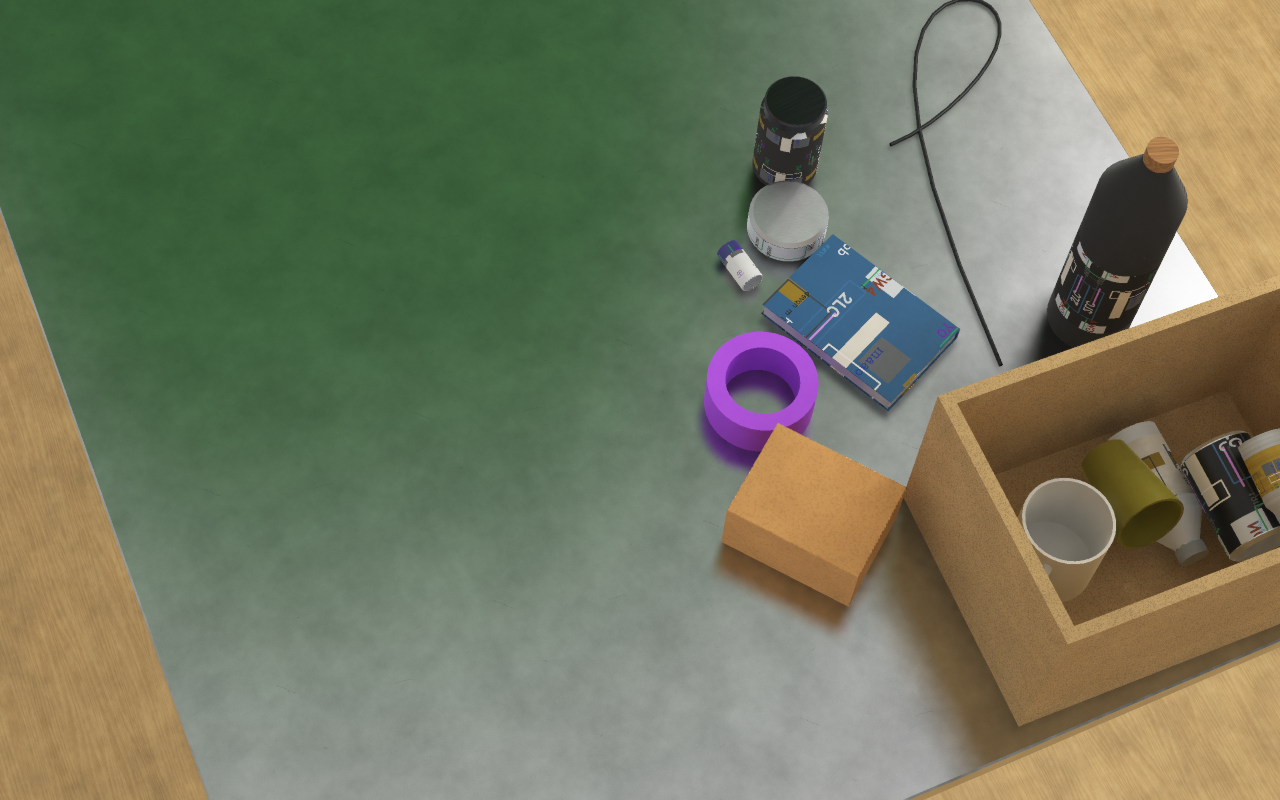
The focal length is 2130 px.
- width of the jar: 7 centimetres
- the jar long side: 11 centimetres
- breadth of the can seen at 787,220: 8 centimetres
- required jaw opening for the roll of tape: 11 centimetres
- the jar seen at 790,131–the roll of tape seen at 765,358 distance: 24 centimetres
